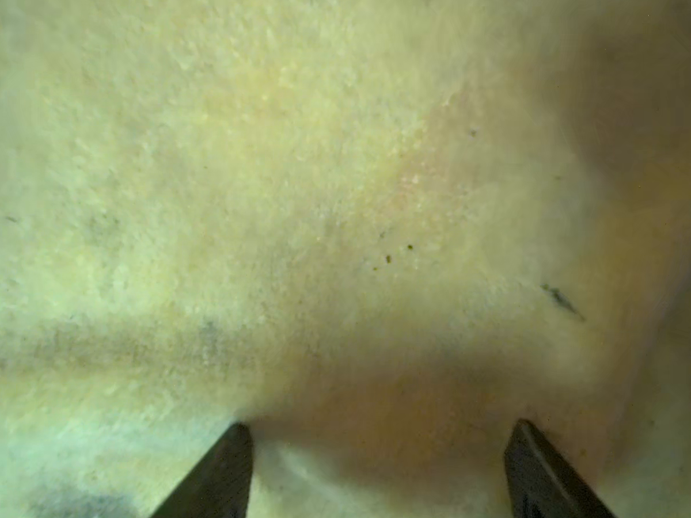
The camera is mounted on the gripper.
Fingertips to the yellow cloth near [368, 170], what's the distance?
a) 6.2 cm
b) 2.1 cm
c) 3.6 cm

a

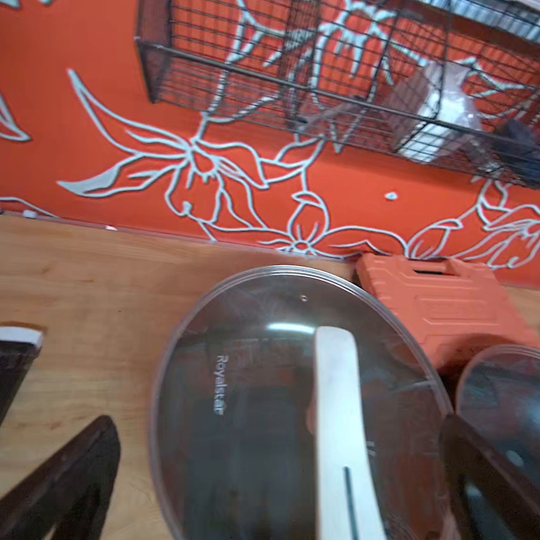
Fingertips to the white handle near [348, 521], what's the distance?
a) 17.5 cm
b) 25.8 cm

a

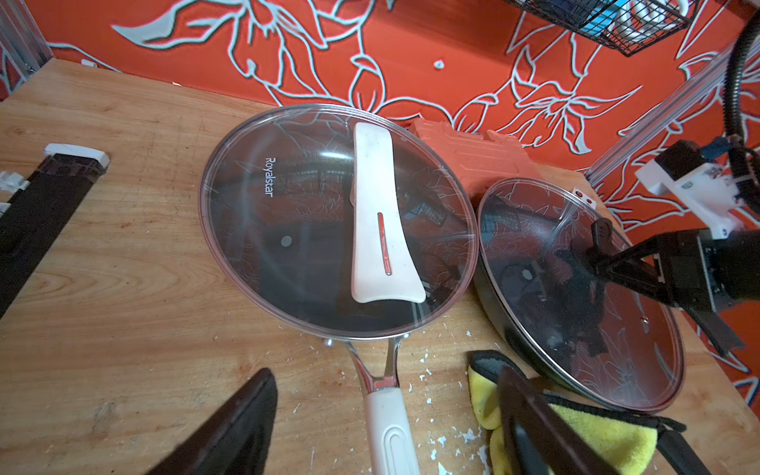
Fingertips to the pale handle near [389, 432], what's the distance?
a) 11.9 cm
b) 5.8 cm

a

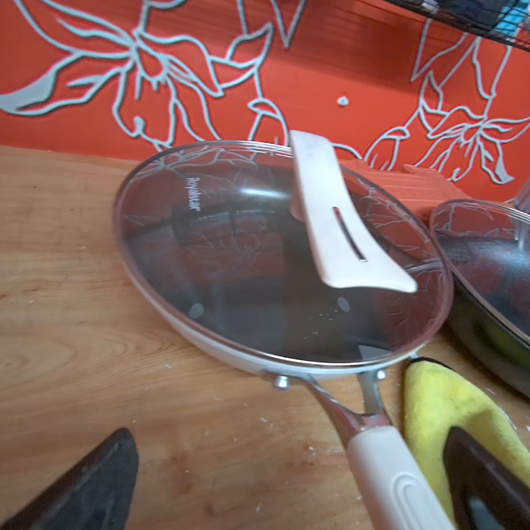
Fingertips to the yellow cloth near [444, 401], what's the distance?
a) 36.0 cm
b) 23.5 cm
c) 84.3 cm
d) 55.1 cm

b

